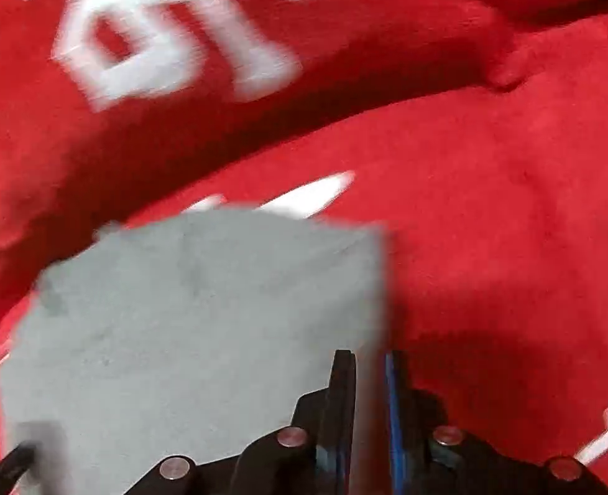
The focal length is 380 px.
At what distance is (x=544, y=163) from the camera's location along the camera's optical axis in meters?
0.164

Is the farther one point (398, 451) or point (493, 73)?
point (493, 73)

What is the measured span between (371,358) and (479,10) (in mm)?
195

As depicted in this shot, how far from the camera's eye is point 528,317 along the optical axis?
0.476ft

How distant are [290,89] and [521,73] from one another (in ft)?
0.454

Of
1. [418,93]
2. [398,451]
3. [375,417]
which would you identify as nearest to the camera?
[398,451]

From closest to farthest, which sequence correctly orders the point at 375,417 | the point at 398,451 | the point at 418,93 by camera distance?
the point at 398,451 → the point at 375,417 → the point at 418,93

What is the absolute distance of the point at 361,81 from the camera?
20.5cm

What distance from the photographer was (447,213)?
177 mm

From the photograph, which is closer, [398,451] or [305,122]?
[398,451]

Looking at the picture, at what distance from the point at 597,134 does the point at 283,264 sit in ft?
0.610

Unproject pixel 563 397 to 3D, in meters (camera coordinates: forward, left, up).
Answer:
(0.126, -0.109, -0.065)

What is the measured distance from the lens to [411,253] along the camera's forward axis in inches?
7.00

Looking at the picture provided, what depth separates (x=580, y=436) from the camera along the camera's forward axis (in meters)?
0.116

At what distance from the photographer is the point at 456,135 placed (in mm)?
189

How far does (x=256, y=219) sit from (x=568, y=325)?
0.173 meters

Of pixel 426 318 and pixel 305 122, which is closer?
pixel 426 318

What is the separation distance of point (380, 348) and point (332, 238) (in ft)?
0.204

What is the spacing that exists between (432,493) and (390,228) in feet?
0.455

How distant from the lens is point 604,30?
6.37 inches

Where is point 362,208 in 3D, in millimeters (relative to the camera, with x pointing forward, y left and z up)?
(197, -30, 21)

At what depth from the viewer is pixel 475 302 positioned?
15.8 cm

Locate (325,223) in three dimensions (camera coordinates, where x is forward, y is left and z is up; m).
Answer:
(0.201, -0.011, 0.013)
